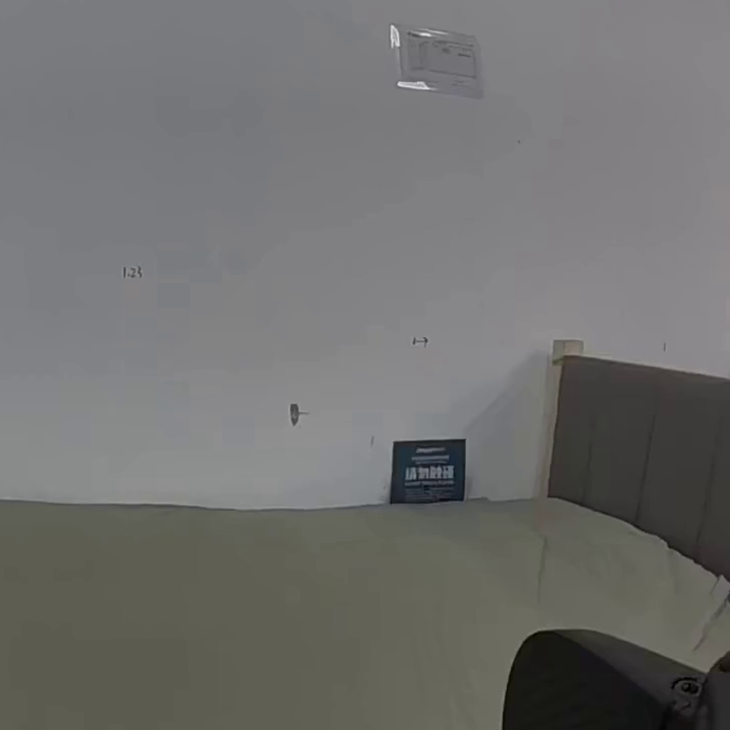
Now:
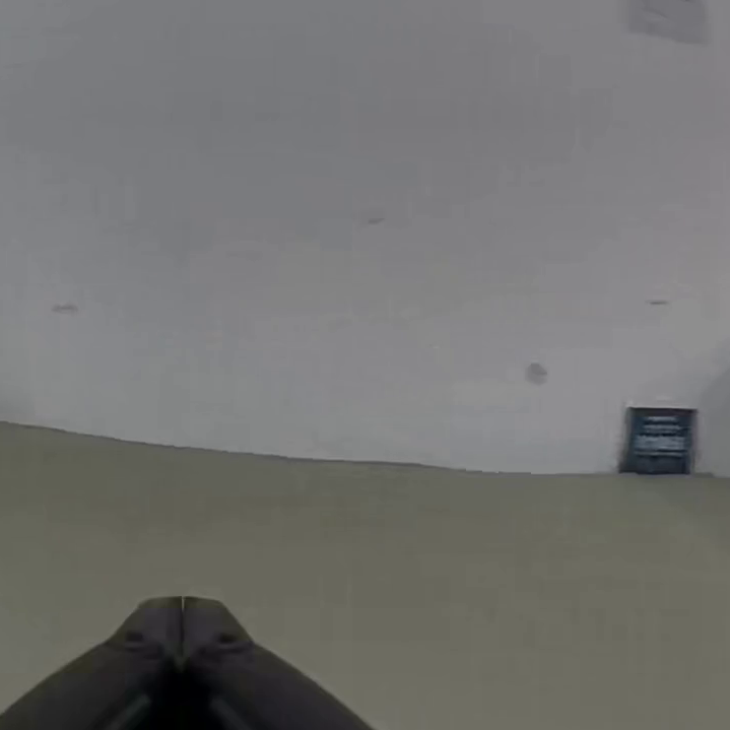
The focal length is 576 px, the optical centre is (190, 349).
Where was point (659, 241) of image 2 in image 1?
[420, 284]
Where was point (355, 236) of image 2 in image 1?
[116, 290]
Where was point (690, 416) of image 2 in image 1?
[459, 446]
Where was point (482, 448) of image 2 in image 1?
[249, 488]
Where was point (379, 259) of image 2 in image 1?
[138, 312]
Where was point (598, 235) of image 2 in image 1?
[356, 281]
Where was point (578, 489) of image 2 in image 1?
[341, 523]
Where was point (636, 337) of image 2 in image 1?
[399, 376]
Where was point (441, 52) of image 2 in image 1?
[205, 114]
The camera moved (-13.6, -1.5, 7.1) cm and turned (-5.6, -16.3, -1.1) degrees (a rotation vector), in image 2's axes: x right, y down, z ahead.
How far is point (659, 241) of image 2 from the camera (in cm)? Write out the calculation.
Match in image 1: (420, 284)
Lens distortion: too large to triangulate
Estimated depth ≈ 88.7 cm
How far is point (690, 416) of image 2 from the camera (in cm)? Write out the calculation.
Match in image 1: (459, 446)
Lens distortion: too large to triangulate
Estimated depth ≈ 90.4 cm
